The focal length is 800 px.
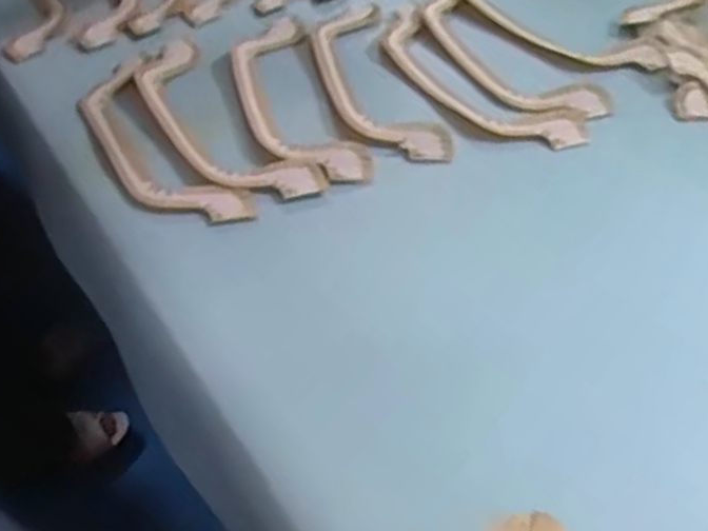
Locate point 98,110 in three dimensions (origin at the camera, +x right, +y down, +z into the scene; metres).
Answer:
(-0.226, -0.137, 0.704)

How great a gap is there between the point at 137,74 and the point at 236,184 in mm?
194

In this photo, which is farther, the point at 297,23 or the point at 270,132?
the point at 297,23

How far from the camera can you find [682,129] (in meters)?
0.701

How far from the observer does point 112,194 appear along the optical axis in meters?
0.610

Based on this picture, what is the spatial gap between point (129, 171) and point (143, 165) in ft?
0.067

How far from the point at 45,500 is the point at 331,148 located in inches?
35.02

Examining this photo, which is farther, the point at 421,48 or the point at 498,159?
the point at 421,48

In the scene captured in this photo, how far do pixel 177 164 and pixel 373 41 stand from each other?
24.9 centimetres

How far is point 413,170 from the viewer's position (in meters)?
0.663

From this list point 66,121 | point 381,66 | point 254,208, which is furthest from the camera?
point 381,66

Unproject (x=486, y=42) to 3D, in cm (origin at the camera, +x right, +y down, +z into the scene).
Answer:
(12.8, -21.7, 79.6)

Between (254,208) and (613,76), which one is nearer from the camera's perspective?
(254,208)

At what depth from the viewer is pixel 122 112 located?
27.85 inches

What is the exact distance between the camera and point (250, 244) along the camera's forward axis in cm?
59.4

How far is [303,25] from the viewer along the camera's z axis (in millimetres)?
822

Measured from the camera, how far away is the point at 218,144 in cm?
69.6

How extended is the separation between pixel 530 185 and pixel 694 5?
0.339 metres

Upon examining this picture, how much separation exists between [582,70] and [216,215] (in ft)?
1.253

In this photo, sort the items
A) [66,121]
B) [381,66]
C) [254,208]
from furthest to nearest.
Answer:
[381,66]
[66,121]
[254,208]

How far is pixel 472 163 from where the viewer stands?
26.10 inches

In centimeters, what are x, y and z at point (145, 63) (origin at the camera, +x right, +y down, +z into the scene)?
(-19.9, -19.2, 76.3)

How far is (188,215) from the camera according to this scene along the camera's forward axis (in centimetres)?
61.2
